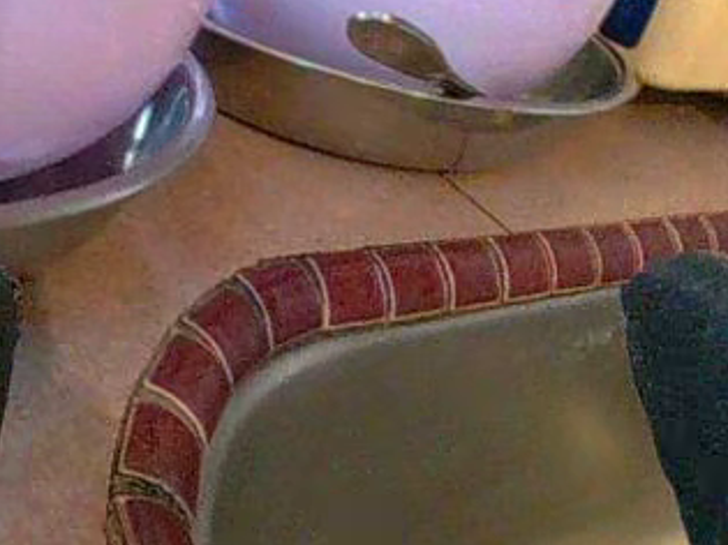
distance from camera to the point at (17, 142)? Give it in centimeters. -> 14.8
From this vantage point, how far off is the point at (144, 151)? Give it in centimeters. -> 17.7
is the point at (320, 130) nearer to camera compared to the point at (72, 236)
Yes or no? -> no
